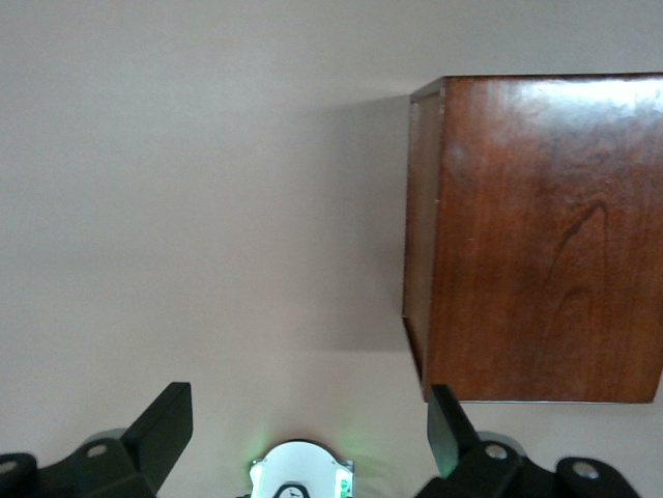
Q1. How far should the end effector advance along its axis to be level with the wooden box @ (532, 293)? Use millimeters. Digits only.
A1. 251

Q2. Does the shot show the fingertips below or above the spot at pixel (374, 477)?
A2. Above.

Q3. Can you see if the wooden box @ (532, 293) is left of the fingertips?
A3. No.

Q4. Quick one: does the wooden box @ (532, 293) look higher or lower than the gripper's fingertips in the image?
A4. Higher.

